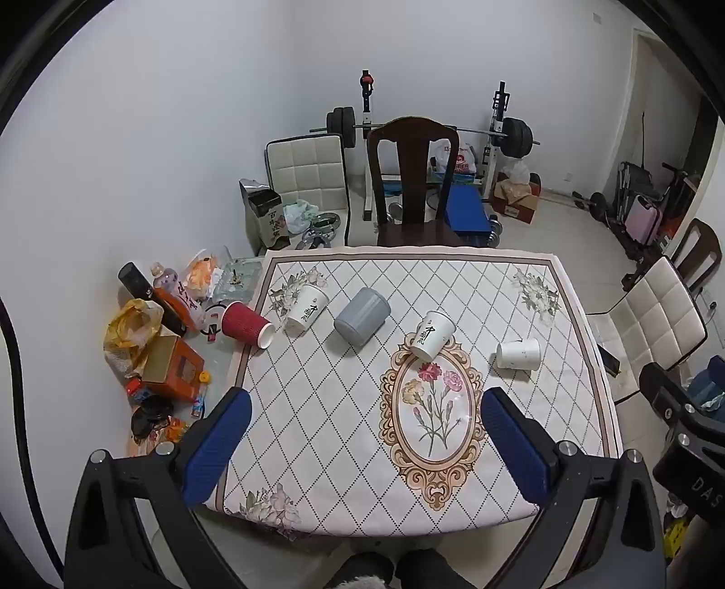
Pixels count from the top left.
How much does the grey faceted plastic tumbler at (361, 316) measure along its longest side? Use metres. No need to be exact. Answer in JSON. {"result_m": 0.12}
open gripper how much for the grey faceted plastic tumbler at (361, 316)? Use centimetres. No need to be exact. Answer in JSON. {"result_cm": 8}
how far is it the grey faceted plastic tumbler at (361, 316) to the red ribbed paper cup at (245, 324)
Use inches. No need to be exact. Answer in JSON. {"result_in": 10}
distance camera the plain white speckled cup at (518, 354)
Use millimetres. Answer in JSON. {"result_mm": 508}
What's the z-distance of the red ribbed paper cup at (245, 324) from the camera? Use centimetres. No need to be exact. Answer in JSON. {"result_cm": 58}
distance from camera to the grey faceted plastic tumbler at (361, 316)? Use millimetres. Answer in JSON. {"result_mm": 566}
